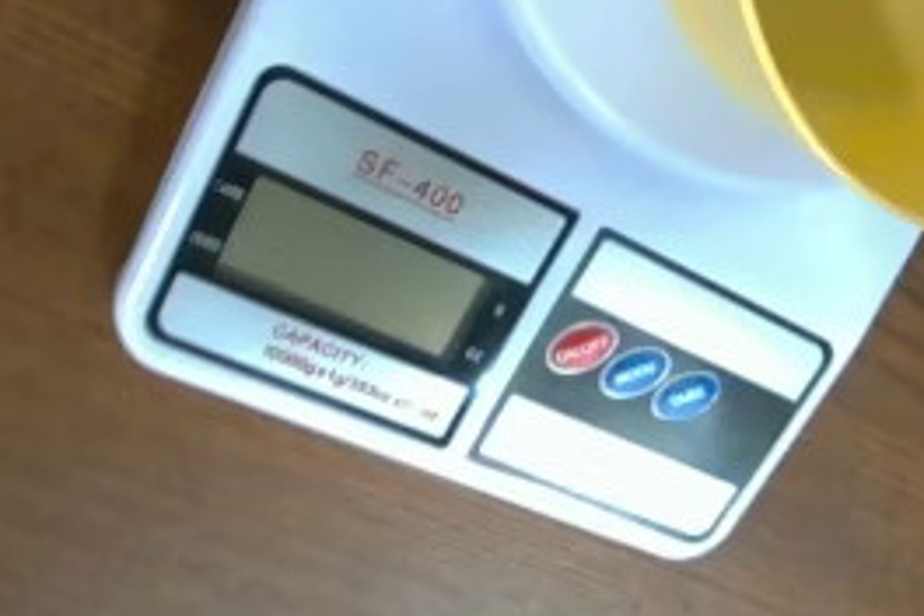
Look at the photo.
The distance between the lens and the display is 0.216 m.
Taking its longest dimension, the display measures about 0.050 m.
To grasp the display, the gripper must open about 0.019 m.
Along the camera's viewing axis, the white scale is 0.225 m out.
